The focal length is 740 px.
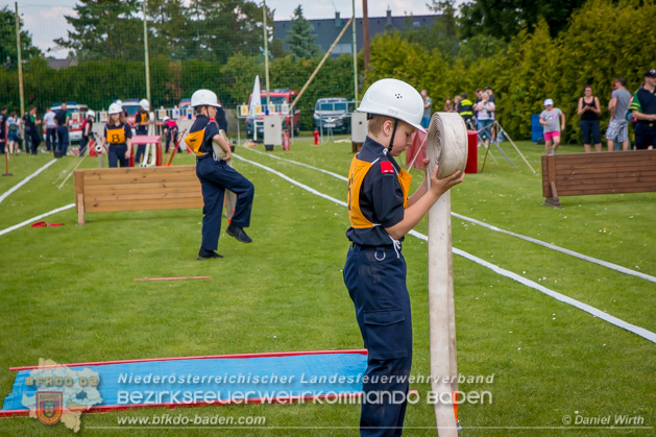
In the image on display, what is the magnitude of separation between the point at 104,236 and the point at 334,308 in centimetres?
650

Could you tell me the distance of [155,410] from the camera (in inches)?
189

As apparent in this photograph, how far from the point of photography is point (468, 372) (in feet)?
17.6

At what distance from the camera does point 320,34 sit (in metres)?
62.2

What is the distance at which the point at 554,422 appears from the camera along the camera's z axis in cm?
451

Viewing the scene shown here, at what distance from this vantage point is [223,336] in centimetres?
652

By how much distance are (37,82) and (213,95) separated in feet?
113

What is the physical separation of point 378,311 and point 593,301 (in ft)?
13.7

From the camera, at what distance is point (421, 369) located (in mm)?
5477

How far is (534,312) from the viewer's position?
22.5 feet

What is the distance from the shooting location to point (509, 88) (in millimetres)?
35188

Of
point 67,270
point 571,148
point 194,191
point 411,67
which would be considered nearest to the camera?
point 67,270

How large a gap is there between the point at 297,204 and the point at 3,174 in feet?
45.4

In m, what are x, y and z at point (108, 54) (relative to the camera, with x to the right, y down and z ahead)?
(-12.37, -9.25, 41.84)

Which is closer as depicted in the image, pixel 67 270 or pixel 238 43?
pixel 67 270

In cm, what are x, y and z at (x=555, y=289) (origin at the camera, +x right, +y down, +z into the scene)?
(237, 74, 771)

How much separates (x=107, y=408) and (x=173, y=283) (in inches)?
156

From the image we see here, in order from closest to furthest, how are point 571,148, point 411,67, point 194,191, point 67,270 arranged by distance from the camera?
point 67,270
point 194,191
point 571,148
point 411,67

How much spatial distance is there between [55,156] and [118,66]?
9.45m

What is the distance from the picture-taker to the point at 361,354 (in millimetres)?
5730

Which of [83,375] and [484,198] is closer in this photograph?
[83,375]

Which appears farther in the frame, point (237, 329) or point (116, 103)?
point (116, 103)

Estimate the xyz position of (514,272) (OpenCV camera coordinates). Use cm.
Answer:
(215, 62, 852)
